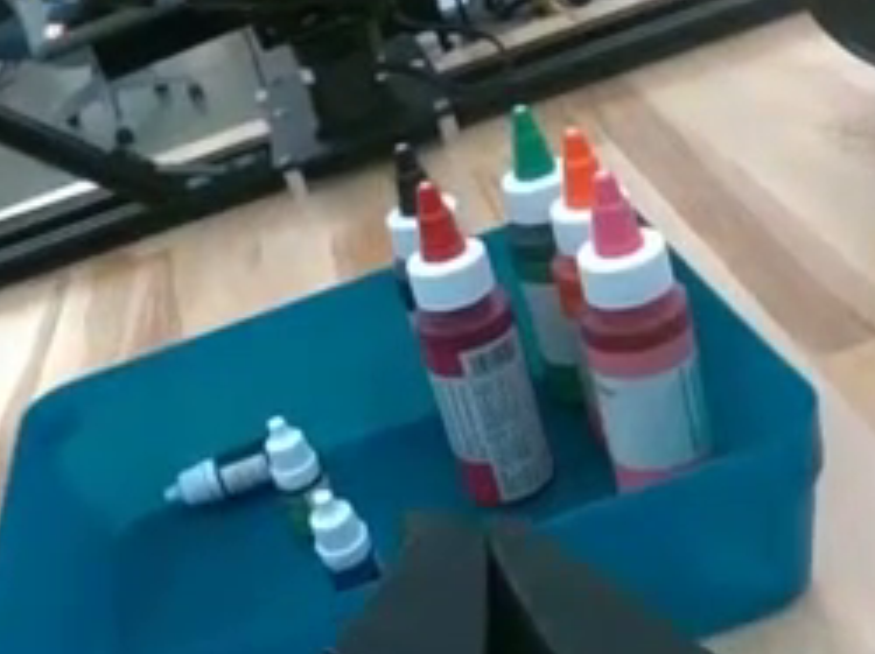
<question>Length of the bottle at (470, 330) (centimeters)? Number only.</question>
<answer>11.8</answer>
